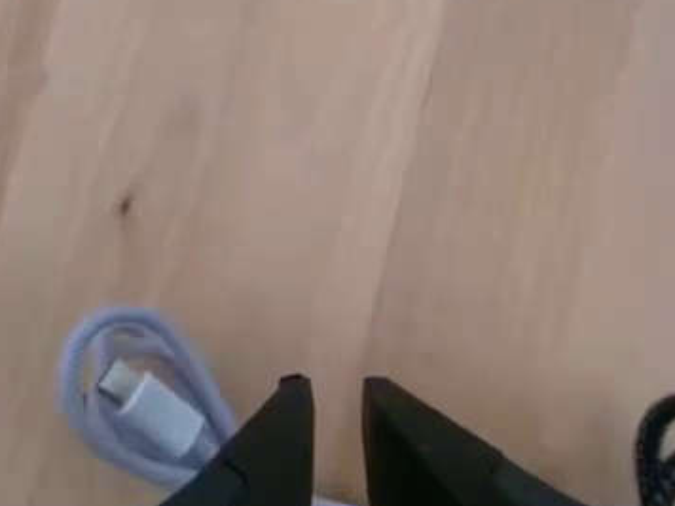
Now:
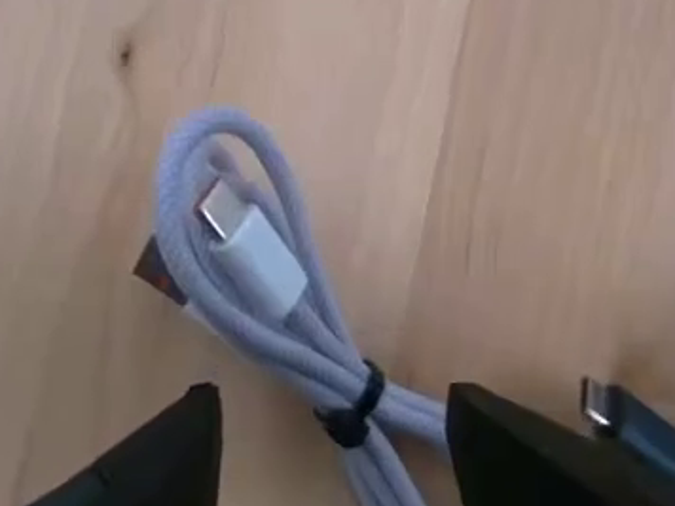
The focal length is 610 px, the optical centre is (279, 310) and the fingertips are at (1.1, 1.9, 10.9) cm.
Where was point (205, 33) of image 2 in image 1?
[189, 190]
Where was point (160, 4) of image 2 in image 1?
[154, 165]
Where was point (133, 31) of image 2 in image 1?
[133, 188]
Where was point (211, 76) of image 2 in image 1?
[192, 226]
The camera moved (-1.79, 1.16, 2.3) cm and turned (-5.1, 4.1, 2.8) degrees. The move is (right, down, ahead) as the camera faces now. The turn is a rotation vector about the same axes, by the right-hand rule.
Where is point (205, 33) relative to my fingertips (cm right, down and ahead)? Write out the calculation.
In image 1: (189, 190)
Lens distortion: small
Without the rotation = (189, 190) rotated by (5.1, -4.1, -2.8) degrees = (134, 136)
Parallax in y = 136 - 33 = 103 px
Pixels from centre = 136 - 310 = -174 px
Depth = (focal length · move down - pixels from centre · move ahead) / parallax = (610 · 1.16 - (-174) · 2.3) / 103 = (707.6 - (-400.2)) / 103 = 1107.8 / 103 = 10.8 cm
Right of the camera = (x - centre x) · depth / focal length = (205 - 279) · 10.8 / 610 = -1.3 cm
Down from the camera = (y - centre y) · depth / focal length = (33 - 310) · 10.8 / 610 = -4.9 cm
Offset = (right, down, depth) - fingertips = (-1.3, -4.9, 10.8) - (1.1, 1.9, 10.9) = (-2.4, -6.8, -0.1) cm
Between the fingers? no
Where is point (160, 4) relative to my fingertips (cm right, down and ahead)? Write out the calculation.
In image 1: (154, 165)
Lens distortion: small
Without the rotation = (154, 165) rotated by (5.1, -4.1, -2.8) degrees = (95, 111)
Parallax in y = 111 - 4 = 107 px
Pixels from centre = 111 - 310 = -199 px
Depth = (focal length · move down - pixels from centre · move ahead) / parallax = (610 · 1.16 - (-199) · 2.3) / 107 = (707.6 - (-457.7)) / 107 = 1165.3 / 107 = 10.9 cm
Right of the camera = (x - centre x) · depth / focal length = (160 - 279) · 10.9 / 610 = -2.1 cm
Down from the camera = (y - centre y) · depth / focal length = (4 - 310) · 10.9 / 610 = -5.5 cm
Offset = (right, down, depth) - fingertips = (-2.1, -5.5, 10.9) - (1.1, 1.9, 10.9) = (-3.2, -7.4, 0.0) cm
Between the fingers? no
